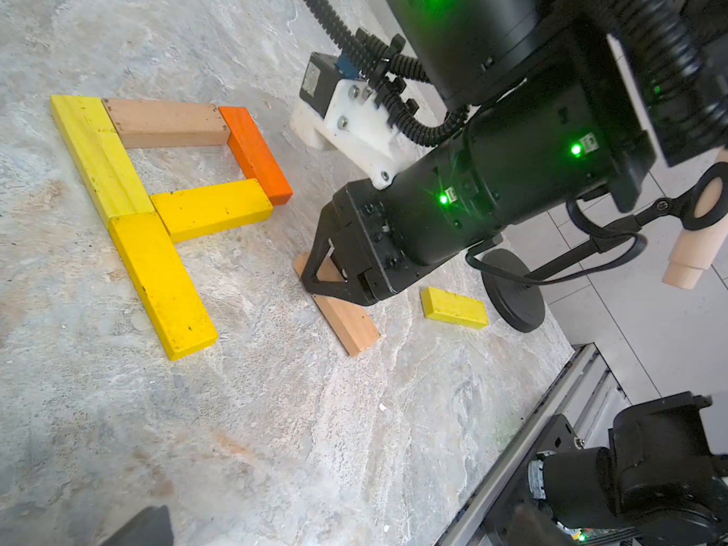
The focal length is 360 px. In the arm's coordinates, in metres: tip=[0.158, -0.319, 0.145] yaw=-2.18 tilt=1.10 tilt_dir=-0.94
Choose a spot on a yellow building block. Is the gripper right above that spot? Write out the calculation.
Yellow building block: at (105, 168)
Where the gripper would land: (202, 530)
Gap right in the image ≈ -0.101 m
Gap up in the image ≈ 0.189 m
Image right, in the arm's axes = (cos(yaw), sin(yaw)) = (cos(-2.18), sin(-2.18)) = (-0.572, -0.820)
Image up, in the arm's axes = (-sin(yaw), cos(yaw)) = (0.820, -0.572)
Move = gap right · image right + gap up · image up = -0.101 · (-0.572, -0.820) + 0.189 · (0.820, -0.572) = (0.213, -0.025) m
New position = tip + move = (0.158, -0.319) + (0.213, -0.025) = (0.371, -0.344) m
Length of the move = √(0.213² + (-0.025)²) = 0.214 m
Lined up (within 0.02 m)? 0.214 ≥ 0.02, so no
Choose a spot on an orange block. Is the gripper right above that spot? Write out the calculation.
Orange block: at (258, 164)
Where the gripper would land: (202, 530)
Gap right in the image ≈ -0.006 m (measured in the arm's xy plane; from this camera angle, the point appears right of the landing spot)
Gap up in the image ≈ 0.255 m
Image right, in the arm's axes = (cos(yaw), sin(yaw)) = (cos(-2.18), sin(-2.18)) = (-0.572, -0.820)
Image up, in the arm's axes = (-sin(yaw), cos(yaw)) = (0.820, -0.572)
Move = gap right · image right + gap up · image up = -0.006 · (-0.572, -0.820) + 0.255 · (0.820, -0.572) = (0.213, -0.141) m
New position = tip + move = (0.158, -0.319) + (0.213, -0.141) = (0.371, -0.460) m
Length of the move = √(0.213² + (-0.141)²) = 0.255 m
Lined up (within 0.02 m)? 0.255 ≥ 0.02, so no
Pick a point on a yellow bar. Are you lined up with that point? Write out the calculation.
Yellow bar: at (454, 308)
Where the gripper would land: (202, 530)
Gap right in the image ≈ 0.223 m
Gap up in the image ≈ 0.194 m
Image right, in the arm's axes = (cos(yaw), sin(yaw)) = (cos(-2.18), sin(-2.18)) = (-0.572, -0.820)
Image up, in the arm's axes = (-sin(yaw), cos(yaw)) = (0.820, -0.572)
Move = gap right · image right + gap up · image up = 0.223 · (-0.572, -0.820) + 0.194 · (0.820, -0.572) = (0.032, -0.294) m
New position = tip + move = (0.158, -0.319) + (0.032, -0.294) = (0.190, -0.613) m
Length of the move = √(0.032² + (-0.294)²) = 0.296 m
Lined up (within 0.02 m)? 0.296 ≥ 0.02, so no
